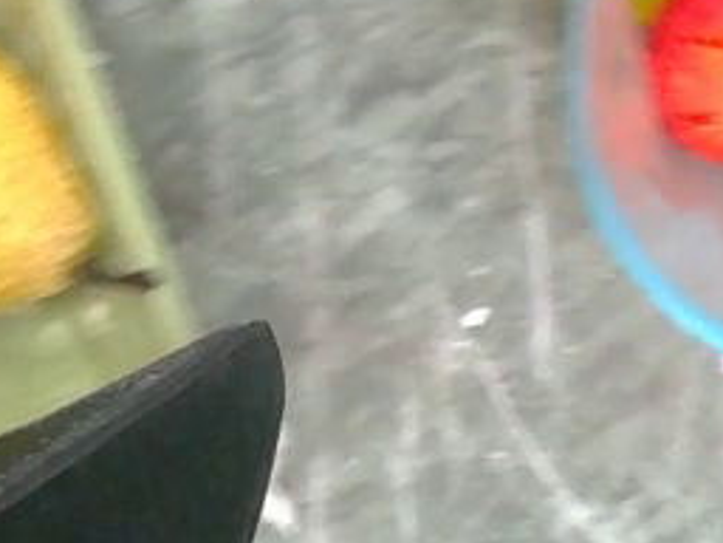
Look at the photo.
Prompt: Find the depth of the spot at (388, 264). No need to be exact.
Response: 0.41 meters

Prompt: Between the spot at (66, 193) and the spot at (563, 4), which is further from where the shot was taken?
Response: the spot at (563, 4)

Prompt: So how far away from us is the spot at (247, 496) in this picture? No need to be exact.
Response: 0.15 meters

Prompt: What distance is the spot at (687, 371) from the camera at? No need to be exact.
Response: 0.44 meters

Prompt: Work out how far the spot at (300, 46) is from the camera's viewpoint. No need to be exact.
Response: 0.41 meters

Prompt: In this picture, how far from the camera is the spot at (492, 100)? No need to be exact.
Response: 0.43 meters

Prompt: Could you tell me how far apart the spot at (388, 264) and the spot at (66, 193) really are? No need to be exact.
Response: 0.13 meters

